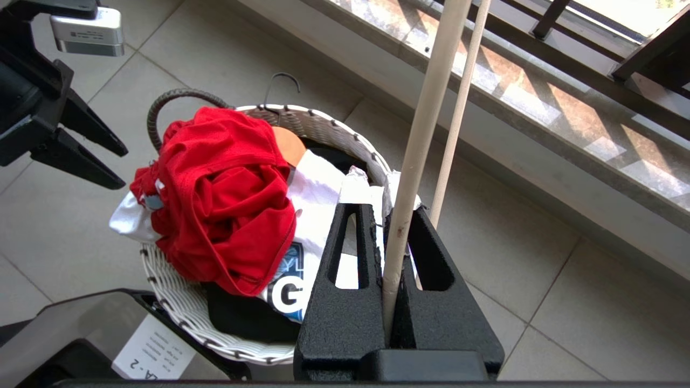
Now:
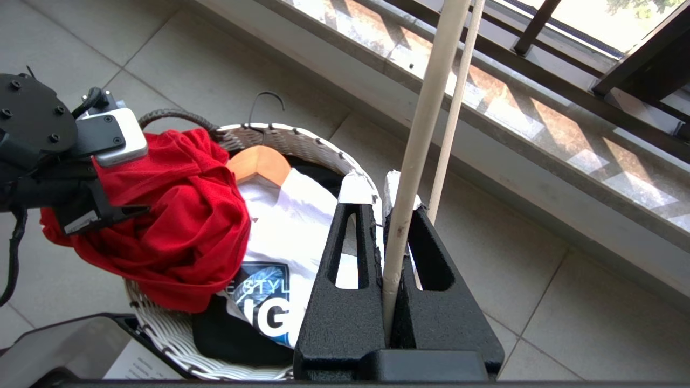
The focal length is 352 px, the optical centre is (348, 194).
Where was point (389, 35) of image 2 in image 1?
[405, 18]
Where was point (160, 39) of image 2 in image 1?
[173, 23]
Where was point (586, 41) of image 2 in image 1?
[607, 25]
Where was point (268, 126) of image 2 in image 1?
[284, 107]
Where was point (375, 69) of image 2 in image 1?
[391, 52]
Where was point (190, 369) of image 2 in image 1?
[205, 343]
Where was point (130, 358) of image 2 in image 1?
[146, 333]
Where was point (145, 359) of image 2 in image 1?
[161, 334]
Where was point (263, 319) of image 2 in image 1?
[277, 296]
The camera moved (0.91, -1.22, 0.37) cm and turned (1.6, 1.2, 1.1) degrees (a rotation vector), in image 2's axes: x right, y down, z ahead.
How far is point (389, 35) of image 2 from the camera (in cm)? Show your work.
Same point in image 1: (405, 18)
Lens distortion: small
Without the rotation = (405, 18) rotated by (-1.6, -1.2, -1.1) degrees = (394, 30)
Shift in x = 394 − 389 = 5 px, too small to triangulate
Estimated depth ≈ 61.4 cm
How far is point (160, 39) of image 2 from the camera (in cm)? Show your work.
Same point in image 1: (173, 23)
Lens distortion: small
Without the rotation = (173, 23) rotated by (-1.6, -1.2, -1.1) degrees = (163, 37)
Shift in x = 163 − 160 = 3 px, too small to triangulate
Estimated depth ≈ 96.8 cm
